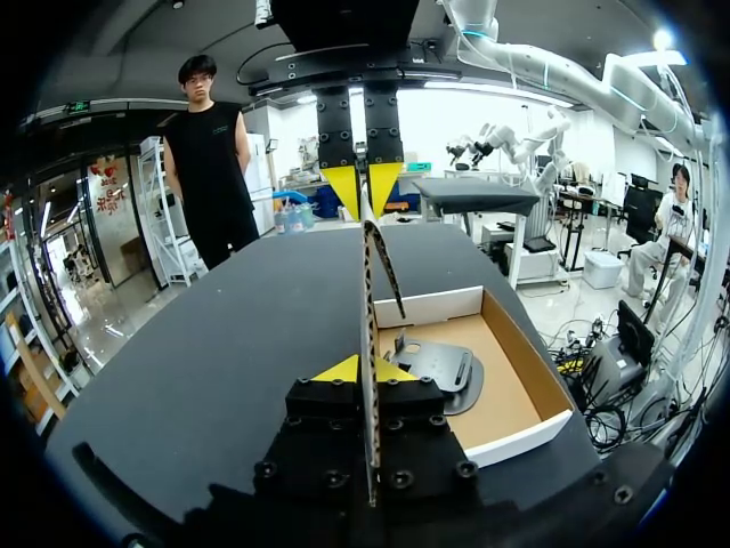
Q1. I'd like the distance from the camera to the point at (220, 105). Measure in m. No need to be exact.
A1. 0.77 m

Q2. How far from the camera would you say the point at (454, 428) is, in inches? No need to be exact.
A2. 6 in

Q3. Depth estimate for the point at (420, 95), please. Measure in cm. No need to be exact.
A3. 370 cm

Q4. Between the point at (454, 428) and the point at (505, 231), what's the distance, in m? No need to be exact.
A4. 2.15 m

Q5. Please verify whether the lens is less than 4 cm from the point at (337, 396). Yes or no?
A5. no

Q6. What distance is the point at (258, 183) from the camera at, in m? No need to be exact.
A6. 3.85 m

